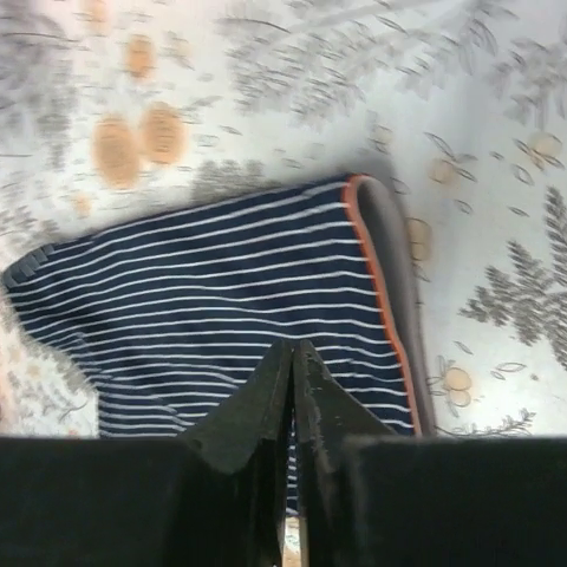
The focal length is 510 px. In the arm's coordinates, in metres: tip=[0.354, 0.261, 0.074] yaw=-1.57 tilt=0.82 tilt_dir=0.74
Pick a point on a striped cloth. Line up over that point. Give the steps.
Striped cloth: pixel (167, 295)
Where the gripper would land: (380, 301)
Gap right in the picture ~ -0.133 m
Gap up in the picture ~ -0.026 m
Picture right, in the arm's axes = (cos(yaw), sin(yaw)) = (cos(-1.57), sin(-1.57)) = (0.001, -1.000)
Picture up, in the arm's axes = (-sin(yaw), cos(yaw)) = (1.000, 0.001)
Move = gap right * picture right + gap up * picture up = -0.133 * (0.001, -1.000) + (-0.026) * (1.000, 0.001) = (-0.026, 0.133) m
Goal = tip + move = (0.354, 0.261) + (-0.026, 0.133) = (0.328, 0.394) m
Length of the move = sqrt((-0.026)**2 + 0.133**2) = 0.136 m
Lined up before moving (within 0.02 m)? 0.136 >= 0.02, so no
